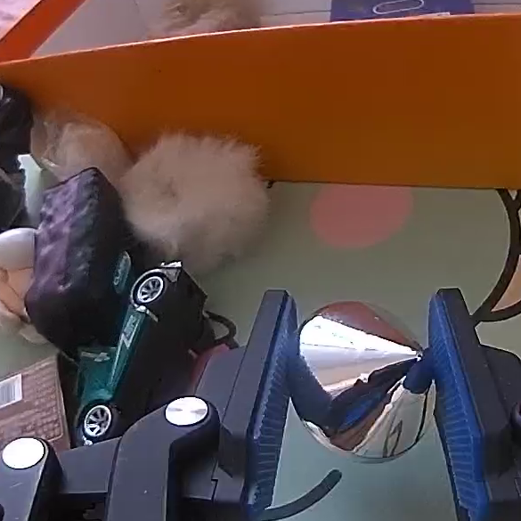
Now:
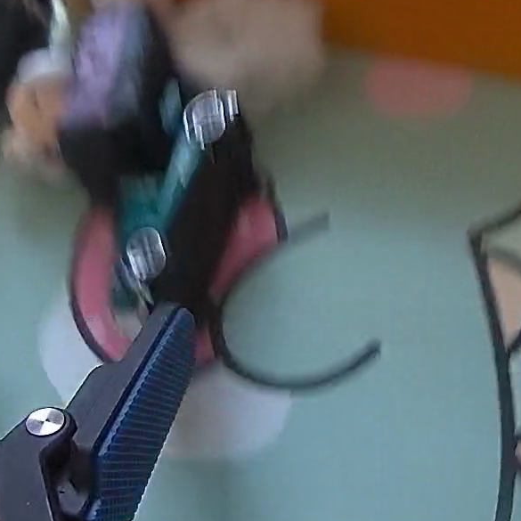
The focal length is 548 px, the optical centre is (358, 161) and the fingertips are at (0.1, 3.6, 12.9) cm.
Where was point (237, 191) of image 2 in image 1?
[190, 348]
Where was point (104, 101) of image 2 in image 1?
[60, 279]
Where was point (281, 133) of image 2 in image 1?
[234, 279]
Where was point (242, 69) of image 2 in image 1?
[184, 229]
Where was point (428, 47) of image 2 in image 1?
[367, 169]
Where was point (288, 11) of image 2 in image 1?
[222, 161]
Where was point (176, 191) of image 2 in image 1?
[125, 364]
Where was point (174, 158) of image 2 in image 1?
[124, 330]
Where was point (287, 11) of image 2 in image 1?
[222, 161]
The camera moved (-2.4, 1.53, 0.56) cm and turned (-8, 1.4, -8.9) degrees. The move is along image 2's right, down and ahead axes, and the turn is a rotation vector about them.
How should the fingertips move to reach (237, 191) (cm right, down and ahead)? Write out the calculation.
Match in image 1: (190, 348)
Lens distortion: too large to triangulate
Depth ≈ 14.9 cm
Right of the camera = (x − centre x) × depth ÷ focal length = (237 − 358) × 14.9 ÷ 548 = -3.3 cm
Down from the camera = (y − centre y) × depth ÷ focal length = (191 − 161) × 14.9 ÷ 548 = 0.8 cm
From the fingertips = (right, down, depth) − fingertips = (-3.3, 0.8, 14.9) − (0.1, 3.6, 12.9) = (-3.4, -2.8, 2.0) cm
Between the fingers? no
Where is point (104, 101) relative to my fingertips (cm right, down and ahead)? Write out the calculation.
Match in image 1: (60, 279)
Lens distortion: too large to triangulate
Depth ≈ 13.4 cm
Right of the camera ≈ -6.8 cm
Down from the camera ≈ -1.6 cm
From the fingertips = (right, down, depth) − fingertips = (-6.8, -1.6, 13.4) − (0.1, 3.6, 12.9) = (-6.9, -5.2, 0.5) cm
Between the fingers? no
